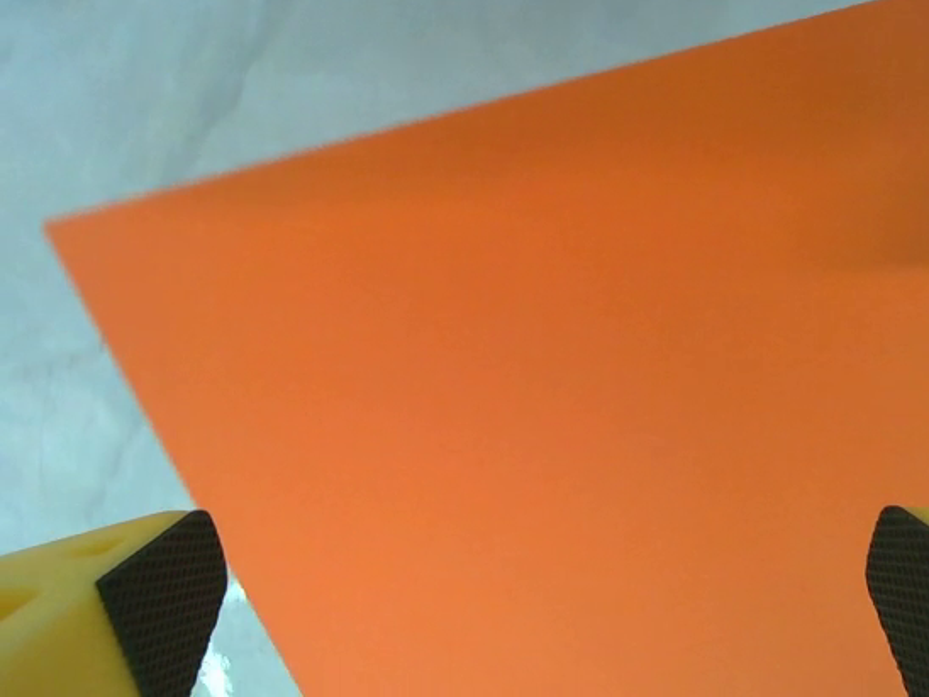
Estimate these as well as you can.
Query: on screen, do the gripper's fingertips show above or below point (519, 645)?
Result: Above.
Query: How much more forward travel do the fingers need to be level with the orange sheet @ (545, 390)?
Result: Approx. 52 mm.
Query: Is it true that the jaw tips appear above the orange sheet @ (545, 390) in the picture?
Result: No.
